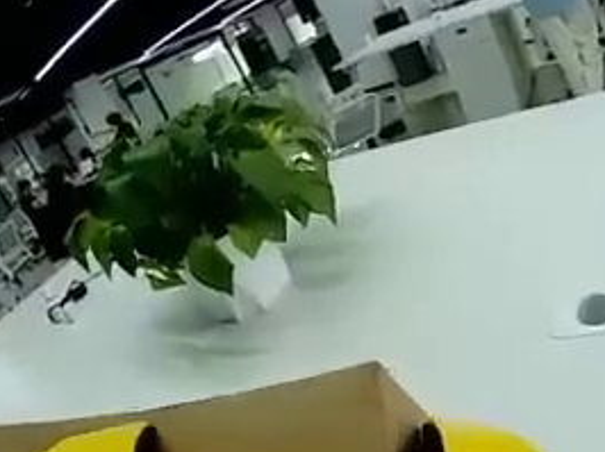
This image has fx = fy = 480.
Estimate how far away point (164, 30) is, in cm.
559.2
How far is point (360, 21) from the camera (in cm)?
518.5
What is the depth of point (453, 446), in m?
0.089
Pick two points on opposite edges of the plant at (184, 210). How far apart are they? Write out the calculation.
True span ≈ 37.2 cm
Opposite edges: (77, 259), (326, 147)
Span in the image = √((326 − 77)² + (259 − 147)²) = 273 px
